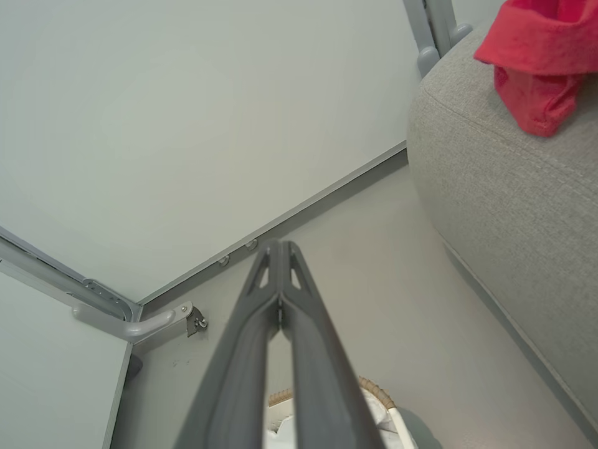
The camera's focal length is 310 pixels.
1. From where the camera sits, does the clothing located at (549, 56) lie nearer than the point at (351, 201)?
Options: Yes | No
Yes
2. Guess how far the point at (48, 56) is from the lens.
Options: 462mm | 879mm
462mm
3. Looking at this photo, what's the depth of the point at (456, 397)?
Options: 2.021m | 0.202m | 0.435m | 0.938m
0.435m
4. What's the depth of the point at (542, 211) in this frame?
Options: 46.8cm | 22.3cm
22.3cm
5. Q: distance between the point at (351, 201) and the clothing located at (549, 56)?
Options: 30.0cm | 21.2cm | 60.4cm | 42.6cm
60.4cm
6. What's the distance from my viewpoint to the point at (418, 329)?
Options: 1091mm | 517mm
517mm
